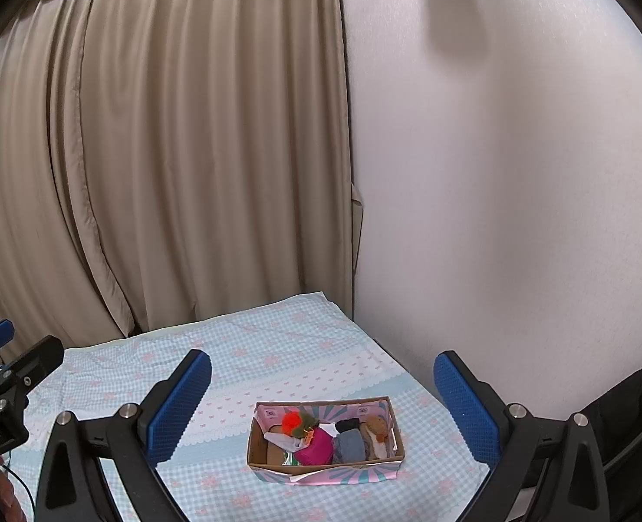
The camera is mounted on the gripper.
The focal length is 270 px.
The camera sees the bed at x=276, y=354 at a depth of 0.805 m.
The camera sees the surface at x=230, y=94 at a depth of 0.755 m.
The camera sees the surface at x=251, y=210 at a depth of 0.972 m.
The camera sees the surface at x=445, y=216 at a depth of 0.649 m.
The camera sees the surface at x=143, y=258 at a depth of 0.851 m.
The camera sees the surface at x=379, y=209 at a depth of 0.925 m.
